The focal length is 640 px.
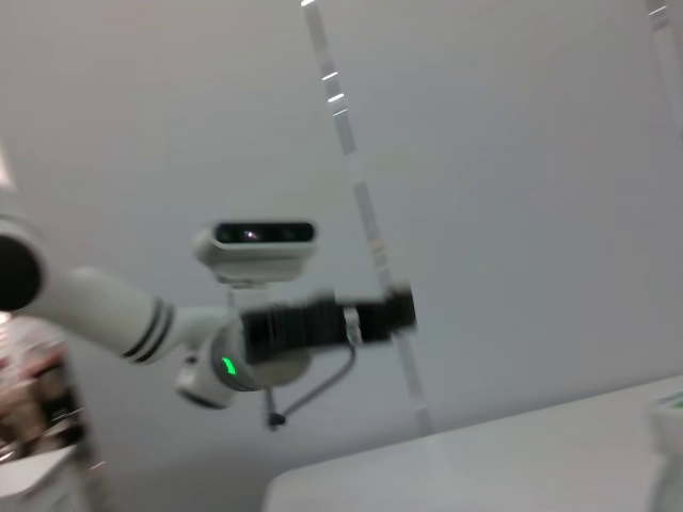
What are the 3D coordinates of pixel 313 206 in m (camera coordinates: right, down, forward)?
(-0.043, -0.063, 0.784)

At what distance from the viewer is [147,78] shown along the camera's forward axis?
2.496 ft

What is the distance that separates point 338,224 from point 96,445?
399 millimetres

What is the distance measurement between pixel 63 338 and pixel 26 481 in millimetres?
1259

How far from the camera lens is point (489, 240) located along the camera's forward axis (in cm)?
79.7

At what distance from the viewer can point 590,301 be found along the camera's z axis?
0.81 meters

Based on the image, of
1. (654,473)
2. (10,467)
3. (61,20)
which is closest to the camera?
(654,473)

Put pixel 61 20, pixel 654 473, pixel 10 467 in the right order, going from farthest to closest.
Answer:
pixel 10 467, pixel 61 20, pixel 654 473

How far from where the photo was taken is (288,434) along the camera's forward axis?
0.81 m

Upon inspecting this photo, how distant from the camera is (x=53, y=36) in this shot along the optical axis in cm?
75.1

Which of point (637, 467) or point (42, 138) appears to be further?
point (42, 138)

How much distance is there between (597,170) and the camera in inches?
31.25

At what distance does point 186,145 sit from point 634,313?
1.919 ft

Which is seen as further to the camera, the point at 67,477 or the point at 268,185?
the point at 67,477

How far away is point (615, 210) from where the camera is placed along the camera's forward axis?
79.9 centimetres

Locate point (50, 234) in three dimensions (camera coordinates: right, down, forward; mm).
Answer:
(-349, -28, 765)

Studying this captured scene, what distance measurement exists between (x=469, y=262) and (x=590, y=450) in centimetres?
25.5

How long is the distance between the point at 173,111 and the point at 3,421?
3682mm

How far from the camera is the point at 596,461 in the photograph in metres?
0.63

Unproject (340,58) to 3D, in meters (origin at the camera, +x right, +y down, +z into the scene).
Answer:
(-0.009, -0.238, 0.770)

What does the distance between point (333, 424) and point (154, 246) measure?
31.0 cm

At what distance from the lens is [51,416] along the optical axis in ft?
12.95
